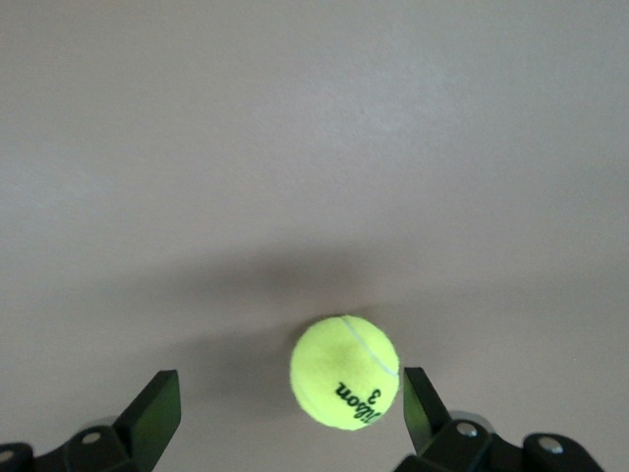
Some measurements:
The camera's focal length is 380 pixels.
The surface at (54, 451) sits 0.106 m from the camera.
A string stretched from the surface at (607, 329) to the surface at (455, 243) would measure 0.127 m.
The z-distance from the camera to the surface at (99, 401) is 0.280 m.
